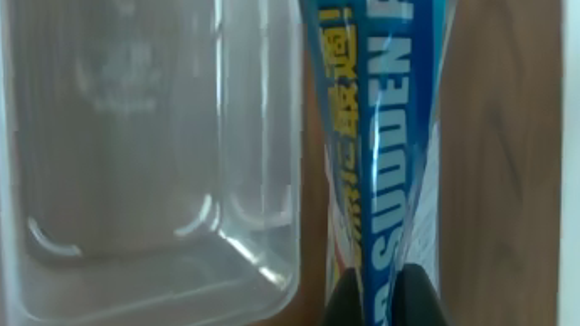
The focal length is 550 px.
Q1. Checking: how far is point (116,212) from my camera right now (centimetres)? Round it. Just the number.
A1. 35

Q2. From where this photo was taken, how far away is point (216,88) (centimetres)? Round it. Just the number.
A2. 36

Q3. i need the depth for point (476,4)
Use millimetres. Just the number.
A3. 437

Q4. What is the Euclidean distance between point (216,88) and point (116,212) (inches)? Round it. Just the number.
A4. 4

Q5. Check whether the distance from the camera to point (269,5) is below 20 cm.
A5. nope

